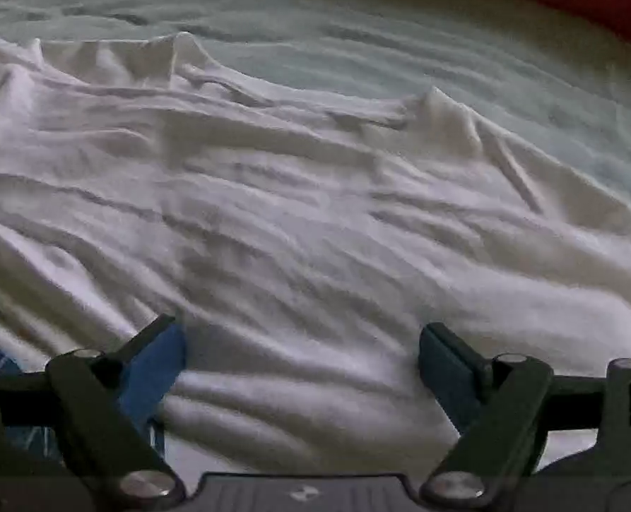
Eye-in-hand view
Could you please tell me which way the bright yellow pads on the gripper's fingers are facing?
The pads on the gripper's fingers are blue, not yellow, and they face inward toward each other.
Measure the straight-line distance from the spot at 369,73 to the white shirt seen at 252,206. (Unit: cm) Digits only.
14.4
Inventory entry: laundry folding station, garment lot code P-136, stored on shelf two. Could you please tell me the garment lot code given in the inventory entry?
The garment lot code is P-136.
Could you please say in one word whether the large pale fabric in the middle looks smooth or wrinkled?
Wrinkled
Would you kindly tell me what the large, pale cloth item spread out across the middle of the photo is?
It appears to be a white shirt laid out flat.
